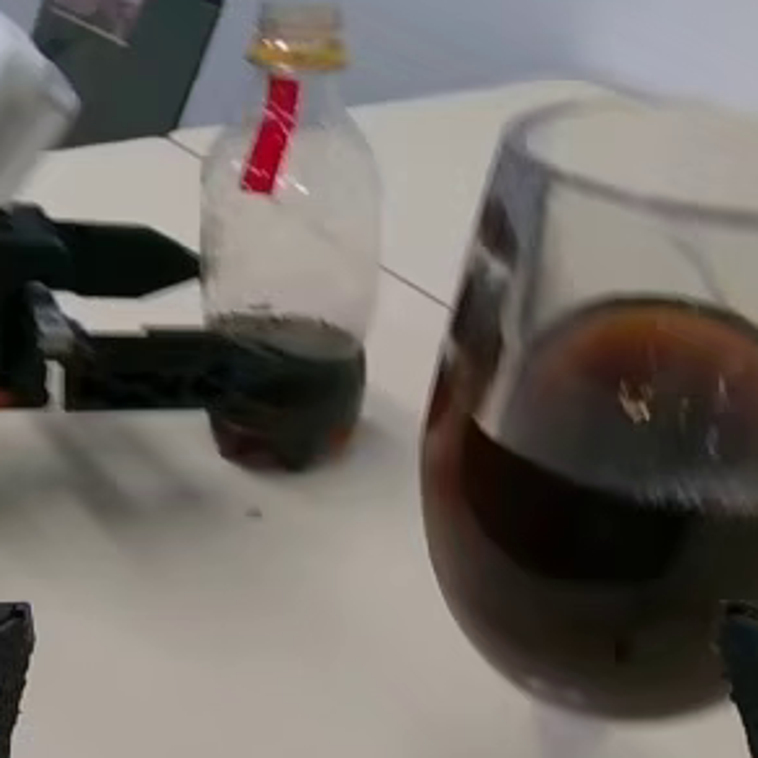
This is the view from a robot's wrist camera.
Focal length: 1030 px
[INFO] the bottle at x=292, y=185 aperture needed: 0.062 m
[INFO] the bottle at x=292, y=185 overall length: 0.157 m
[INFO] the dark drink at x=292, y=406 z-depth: 0.373 m
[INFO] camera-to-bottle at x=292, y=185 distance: 0.339 m
